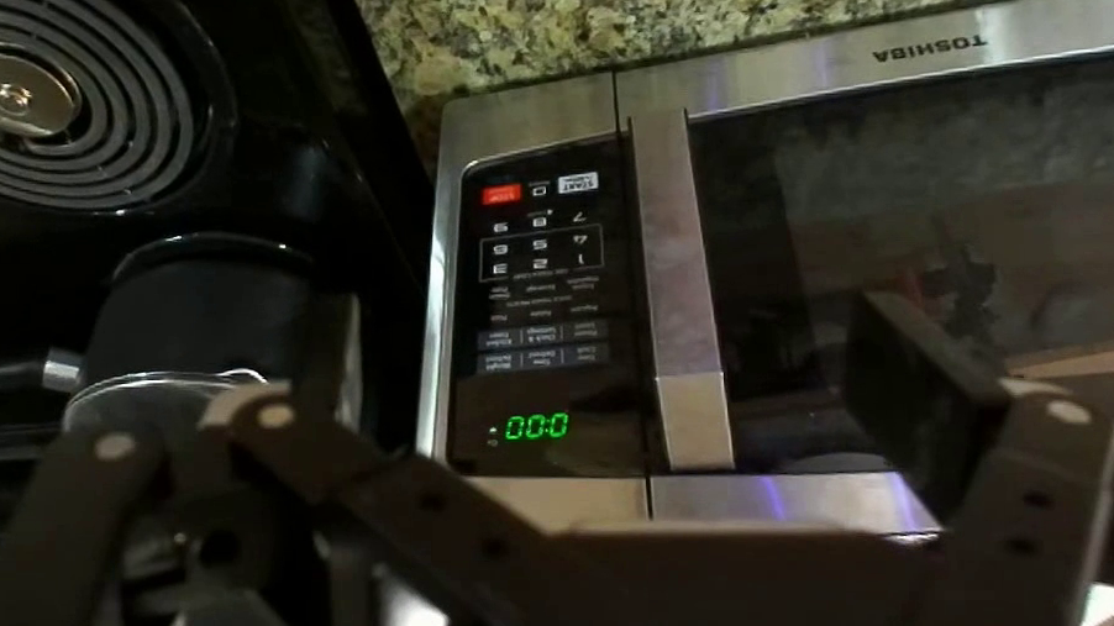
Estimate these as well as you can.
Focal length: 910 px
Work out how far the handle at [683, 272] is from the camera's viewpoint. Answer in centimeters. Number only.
40.9
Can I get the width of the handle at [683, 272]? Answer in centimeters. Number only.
2.8
